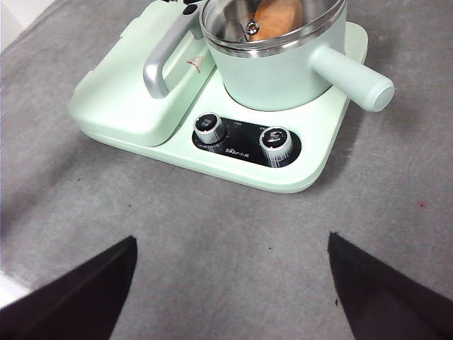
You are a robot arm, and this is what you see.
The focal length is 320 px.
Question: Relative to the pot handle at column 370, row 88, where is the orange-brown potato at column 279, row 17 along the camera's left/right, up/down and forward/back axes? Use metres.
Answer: Left: 0.069 m, up: 0.091 m, forward: 0.061 m

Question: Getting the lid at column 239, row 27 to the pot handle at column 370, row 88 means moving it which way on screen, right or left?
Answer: Right

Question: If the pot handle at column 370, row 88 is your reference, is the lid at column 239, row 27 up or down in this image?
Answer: Up

